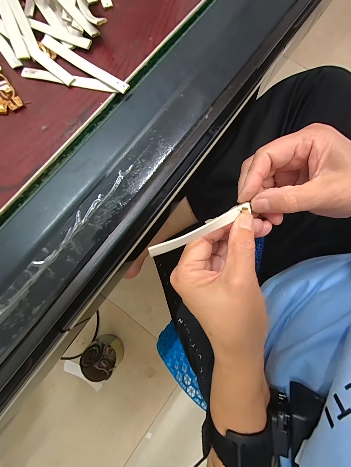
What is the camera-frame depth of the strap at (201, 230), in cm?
16.6
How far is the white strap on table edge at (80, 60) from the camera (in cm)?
18.9
